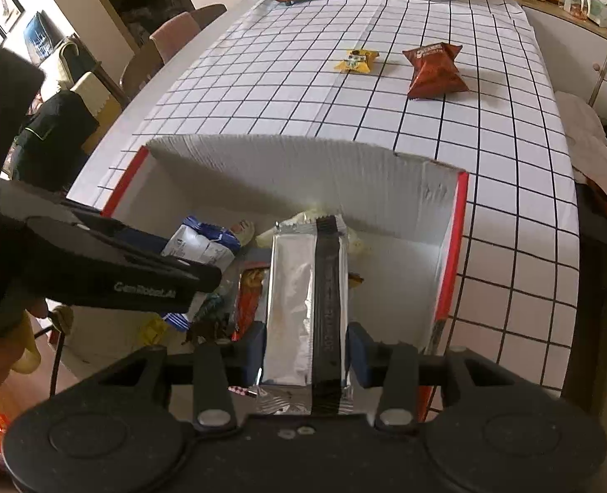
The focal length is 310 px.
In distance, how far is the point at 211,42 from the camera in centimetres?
58.6

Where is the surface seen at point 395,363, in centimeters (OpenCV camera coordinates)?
(2.6, 3.3, 8.0)

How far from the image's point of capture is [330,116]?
0.364 metres

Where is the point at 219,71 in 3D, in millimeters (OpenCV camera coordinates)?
(-156, -326, 495)

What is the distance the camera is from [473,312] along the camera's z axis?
8.86 inches

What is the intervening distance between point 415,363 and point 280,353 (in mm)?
66

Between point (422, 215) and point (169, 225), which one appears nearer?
point (422, 215)

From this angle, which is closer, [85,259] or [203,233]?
[85,259]

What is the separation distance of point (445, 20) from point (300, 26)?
0.294m

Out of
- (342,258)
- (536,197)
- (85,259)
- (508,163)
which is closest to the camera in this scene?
(85,259)

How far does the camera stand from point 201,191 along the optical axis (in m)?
0.313

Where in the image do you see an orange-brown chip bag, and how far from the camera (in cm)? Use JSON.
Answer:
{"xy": [436, 72], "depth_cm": 31.3}

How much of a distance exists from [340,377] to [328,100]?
0.361 m

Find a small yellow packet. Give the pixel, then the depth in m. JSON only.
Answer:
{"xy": [356, 61], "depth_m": 0.380}

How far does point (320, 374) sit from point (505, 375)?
2.96 inches

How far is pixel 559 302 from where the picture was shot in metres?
0.203

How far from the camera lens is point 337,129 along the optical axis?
35.0 centimetres

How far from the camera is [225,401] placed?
61mm

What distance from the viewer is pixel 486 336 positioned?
21.3cm

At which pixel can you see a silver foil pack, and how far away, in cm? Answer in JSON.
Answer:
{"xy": [301, 302], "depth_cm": 13.9}
